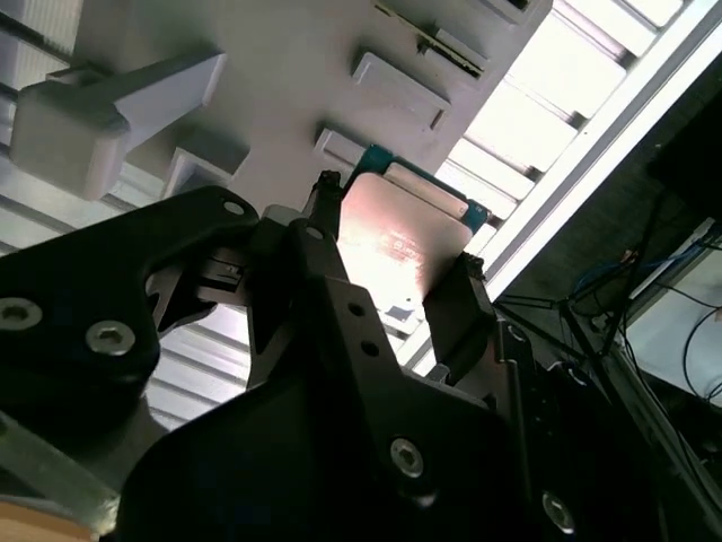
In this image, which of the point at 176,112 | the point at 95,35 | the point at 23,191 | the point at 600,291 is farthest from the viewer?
the point at 600,291

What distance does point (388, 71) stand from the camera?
24.2 centimetres

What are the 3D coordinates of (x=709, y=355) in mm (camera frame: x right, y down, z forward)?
(1034, 255, 1307)

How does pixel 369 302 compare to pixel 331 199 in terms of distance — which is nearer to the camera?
pixel 369 302

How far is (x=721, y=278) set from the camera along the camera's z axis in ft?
3.79

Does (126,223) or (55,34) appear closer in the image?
(126,223)

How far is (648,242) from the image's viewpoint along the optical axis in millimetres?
1150

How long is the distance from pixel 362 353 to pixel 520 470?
3.2 cm

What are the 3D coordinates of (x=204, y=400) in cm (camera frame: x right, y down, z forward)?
(-14.4, 12.3, 41.7)

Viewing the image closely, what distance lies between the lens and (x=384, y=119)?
0.873 ft

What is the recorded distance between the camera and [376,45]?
245mm

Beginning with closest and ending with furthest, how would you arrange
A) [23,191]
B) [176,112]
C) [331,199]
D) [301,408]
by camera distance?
1. [301,408]
2. [331,199]
3. [176,112]
4. [23,191]

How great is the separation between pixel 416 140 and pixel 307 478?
0.786ft

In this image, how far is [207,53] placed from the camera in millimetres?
242

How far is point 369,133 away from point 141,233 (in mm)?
206

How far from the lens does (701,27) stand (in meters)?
0.24

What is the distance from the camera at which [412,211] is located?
137 mm

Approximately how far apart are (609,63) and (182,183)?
259mm

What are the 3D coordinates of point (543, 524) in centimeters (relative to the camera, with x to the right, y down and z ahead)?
(2.6, 3.6, 6.3)

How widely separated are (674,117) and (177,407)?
4.095 ft

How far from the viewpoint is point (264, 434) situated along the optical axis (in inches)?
2.56

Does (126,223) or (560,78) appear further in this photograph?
(560,78)

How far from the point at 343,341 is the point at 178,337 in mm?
337
